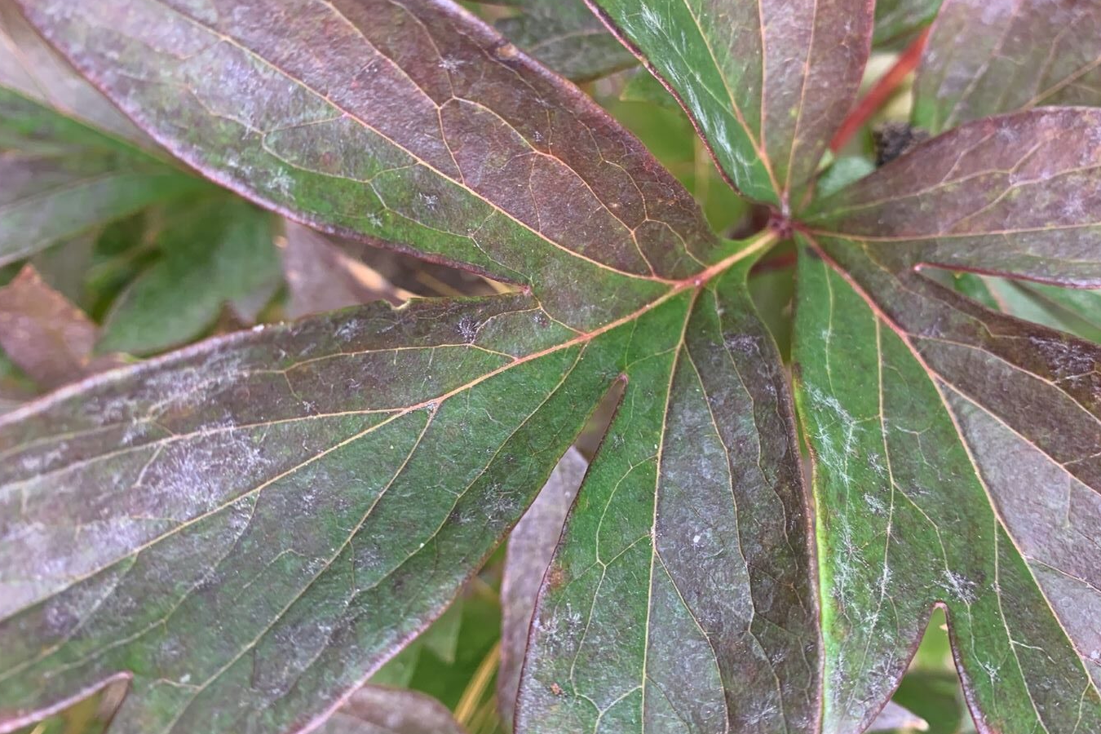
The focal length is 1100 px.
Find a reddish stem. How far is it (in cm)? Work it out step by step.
Pixel: (880, 91)
Edges: (833, 149), (926, 28)
Size in the image = √((926 - 833)² + (149 - 28)²) = 153 px
Real size ≈ 2.3 cm
Distance = focal length · real size / size in the image = 1100 · 2.3 / 153 = 16.5 cm
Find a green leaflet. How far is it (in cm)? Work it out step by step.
Pixel: (197, 278)
Edges: (106, 351), (274, 217)
Size in the image = √((274 - 106)² + (351 - 217)²) = 215 px
Real size ≈ 3.1 cm
Distance = focal length · real size / size in the image = 1100 · 3.1 / 215 = 15.9 cm
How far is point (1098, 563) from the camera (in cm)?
10.3
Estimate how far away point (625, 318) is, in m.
0.110
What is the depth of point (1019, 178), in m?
0.111
